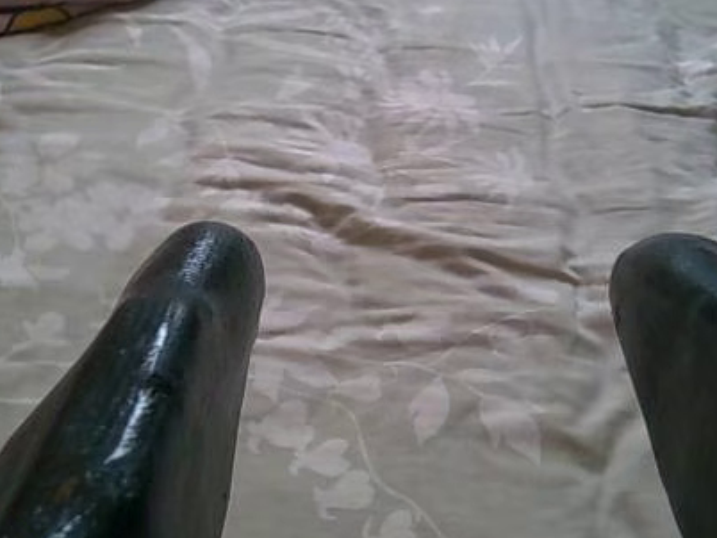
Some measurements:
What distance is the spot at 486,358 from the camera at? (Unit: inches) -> About 15.8 inches from the camera.
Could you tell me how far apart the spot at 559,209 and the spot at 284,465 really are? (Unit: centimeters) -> The distance is about 26.2 centimeters.
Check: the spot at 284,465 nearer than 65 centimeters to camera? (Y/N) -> Y
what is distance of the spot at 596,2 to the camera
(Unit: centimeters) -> Close to 71.6 centimeters.
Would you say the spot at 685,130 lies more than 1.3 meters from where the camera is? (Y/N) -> N
